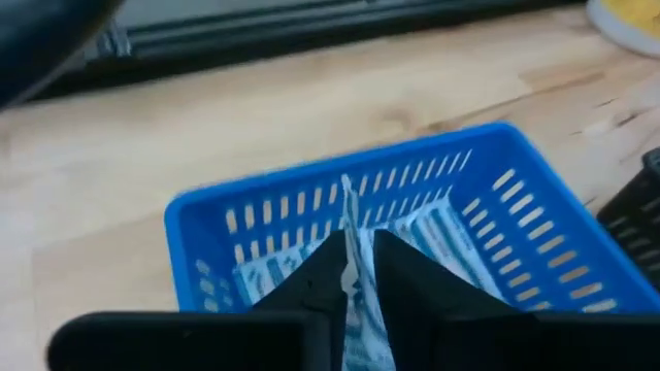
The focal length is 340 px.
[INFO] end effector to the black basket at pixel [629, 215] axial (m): 0.068
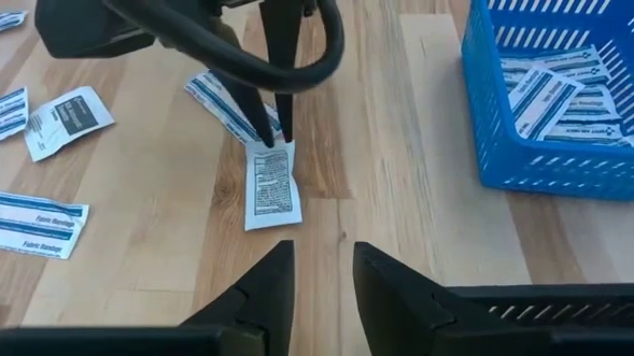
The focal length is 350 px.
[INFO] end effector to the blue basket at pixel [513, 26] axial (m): 0.180
